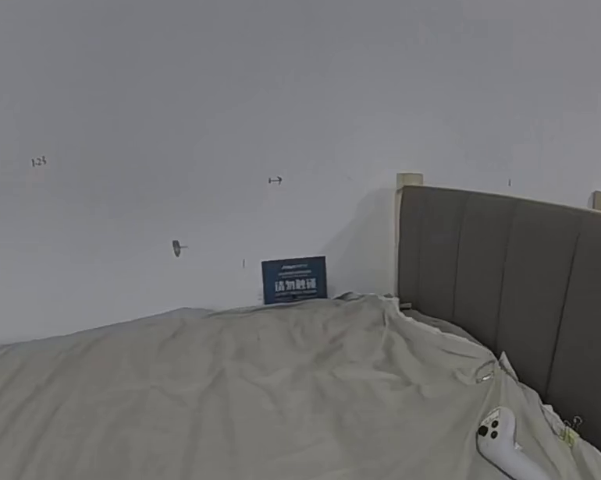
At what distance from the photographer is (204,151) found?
1.136 metres

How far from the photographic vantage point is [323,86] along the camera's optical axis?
1.181 metres

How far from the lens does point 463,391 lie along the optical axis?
2.061ft

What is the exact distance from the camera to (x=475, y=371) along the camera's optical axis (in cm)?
67.6

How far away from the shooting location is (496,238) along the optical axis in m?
0.734

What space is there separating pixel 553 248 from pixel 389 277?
722mm

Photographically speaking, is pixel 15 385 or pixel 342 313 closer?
pixel 15 385

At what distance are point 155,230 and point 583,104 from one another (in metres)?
1.472

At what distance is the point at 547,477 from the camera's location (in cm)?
40.7

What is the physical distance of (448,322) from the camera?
0.839 metres

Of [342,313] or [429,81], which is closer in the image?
[342,313]

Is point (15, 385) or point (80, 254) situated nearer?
point (15, 385)

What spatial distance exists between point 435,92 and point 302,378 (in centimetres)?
94.9

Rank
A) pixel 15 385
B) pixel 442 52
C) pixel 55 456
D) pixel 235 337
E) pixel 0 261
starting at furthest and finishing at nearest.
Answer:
pixel 442 52
pixel 0 261
pixel 235 337
pixel 15 385
pixel 55 456

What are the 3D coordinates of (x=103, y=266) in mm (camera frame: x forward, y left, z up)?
(1106, 519, -50)

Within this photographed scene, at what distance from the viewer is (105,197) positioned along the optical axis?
1.090 m

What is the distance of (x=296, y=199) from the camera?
1.205 metres

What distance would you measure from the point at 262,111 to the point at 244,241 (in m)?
0.353

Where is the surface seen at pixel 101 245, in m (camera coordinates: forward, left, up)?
(1.100, 0.520, 0.005)

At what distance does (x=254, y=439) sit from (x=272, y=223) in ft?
2.386

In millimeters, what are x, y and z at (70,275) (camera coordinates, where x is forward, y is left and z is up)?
(1086, 611, -68)

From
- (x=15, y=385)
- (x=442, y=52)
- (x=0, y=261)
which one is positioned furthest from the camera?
(x=442, y=52)

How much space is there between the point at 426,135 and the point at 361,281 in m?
0.471
